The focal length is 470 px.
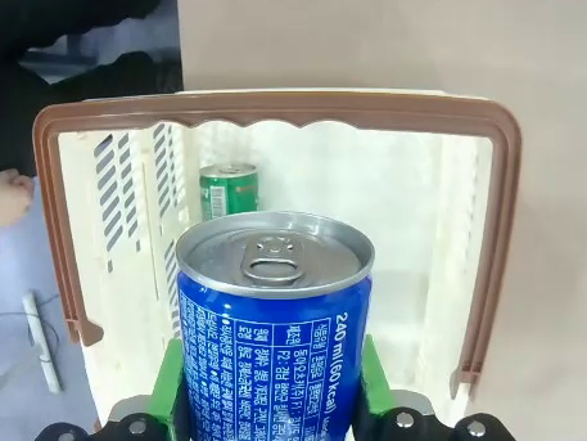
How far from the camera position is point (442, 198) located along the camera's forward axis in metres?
0.380

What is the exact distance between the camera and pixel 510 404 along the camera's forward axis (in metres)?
0.449

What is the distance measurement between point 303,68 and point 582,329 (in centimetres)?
37.6

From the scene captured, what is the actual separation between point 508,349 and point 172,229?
0.351 m

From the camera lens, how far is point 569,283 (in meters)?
0.399

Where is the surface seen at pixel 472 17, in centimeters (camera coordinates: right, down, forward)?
(15.3, -17.0, 35.0)

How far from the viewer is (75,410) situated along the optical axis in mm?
1797

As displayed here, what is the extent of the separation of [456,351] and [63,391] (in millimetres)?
1985

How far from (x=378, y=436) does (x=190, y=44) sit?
387 mm

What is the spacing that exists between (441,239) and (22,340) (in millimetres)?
1921

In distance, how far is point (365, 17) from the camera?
36.8 cm

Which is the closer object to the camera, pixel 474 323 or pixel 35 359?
pixel 474 323

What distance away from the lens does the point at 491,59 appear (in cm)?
35.8

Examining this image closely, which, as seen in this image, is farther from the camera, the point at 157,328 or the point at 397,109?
the point at 157,328

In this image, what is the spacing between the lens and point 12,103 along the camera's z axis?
0.584 meters

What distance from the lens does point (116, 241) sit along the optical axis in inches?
12.38

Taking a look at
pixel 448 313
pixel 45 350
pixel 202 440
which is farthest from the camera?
pixel 45 350

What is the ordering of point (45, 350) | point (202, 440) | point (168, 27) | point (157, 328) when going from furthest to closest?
1. point (45, 350)
2. point (168, 27)
3. point (157, 328)
4. point (202, 440)

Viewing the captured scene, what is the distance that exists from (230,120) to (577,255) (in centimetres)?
35.9

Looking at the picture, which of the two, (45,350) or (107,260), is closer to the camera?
(107,260)

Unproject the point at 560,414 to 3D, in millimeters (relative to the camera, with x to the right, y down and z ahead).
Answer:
(311, 214, 440)

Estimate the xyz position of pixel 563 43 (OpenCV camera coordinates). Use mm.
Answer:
(237, -154, 338)

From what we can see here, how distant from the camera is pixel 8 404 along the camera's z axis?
1902 mm
